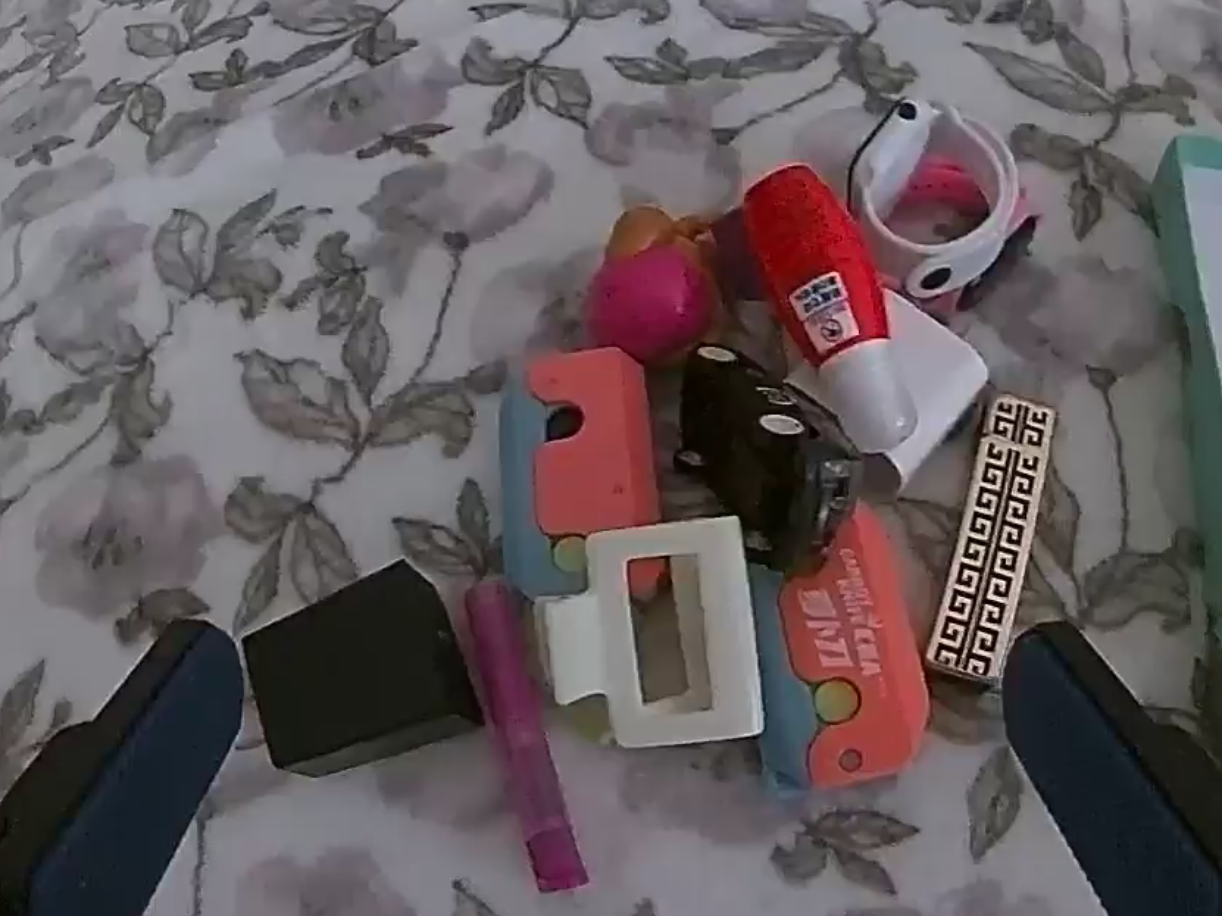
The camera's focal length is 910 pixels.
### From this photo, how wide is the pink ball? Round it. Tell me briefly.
About 4 cm across.

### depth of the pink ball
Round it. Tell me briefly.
Roughly 24 cm.

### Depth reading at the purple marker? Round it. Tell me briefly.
Its depth is about 22 cm.

